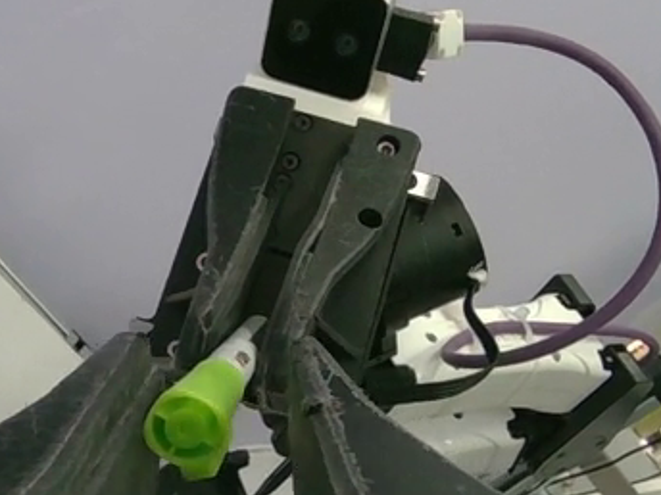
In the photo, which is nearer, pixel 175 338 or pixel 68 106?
pixel 175 338

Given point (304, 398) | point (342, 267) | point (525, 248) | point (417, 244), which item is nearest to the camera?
point (304, 398)

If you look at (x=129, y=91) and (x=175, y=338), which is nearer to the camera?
(x=175, y=338)

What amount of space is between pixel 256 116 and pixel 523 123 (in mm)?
561

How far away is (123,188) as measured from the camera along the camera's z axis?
0.791 meters

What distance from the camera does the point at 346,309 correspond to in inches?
10.48

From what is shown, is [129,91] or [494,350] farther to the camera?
[129,91]

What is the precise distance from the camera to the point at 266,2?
2.427 feet

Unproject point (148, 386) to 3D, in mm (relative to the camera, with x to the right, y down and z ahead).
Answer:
(-27, 21, 120)

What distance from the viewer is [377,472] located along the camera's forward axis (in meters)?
0.085

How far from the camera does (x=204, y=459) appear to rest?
121 millimetres

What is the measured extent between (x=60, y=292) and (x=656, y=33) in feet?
1.994

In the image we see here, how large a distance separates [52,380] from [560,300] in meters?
0.430

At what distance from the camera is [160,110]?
2.520 feet

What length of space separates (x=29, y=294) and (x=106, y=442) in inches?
29.14

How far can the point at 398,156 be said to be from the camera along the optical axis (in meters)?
0.277

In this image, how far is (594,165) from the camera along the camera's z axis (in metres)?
0.807

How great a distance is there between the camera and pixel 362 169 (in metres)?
0.271

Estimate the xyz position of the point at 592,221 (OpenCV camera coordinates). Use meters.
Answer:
(0.249, -0.025, 0.825)

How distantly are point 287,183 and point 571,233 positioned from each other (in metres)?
0.603

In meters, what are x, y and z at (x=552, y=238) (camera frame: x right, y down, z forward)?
(0.213, -0.008, 0.831)

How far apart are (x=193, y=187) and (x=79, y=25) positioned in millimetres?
181

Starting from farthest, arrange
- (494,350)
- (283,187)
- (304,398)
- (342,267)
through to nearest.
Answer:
(494,350), (283,187), (342,267), (304,398)
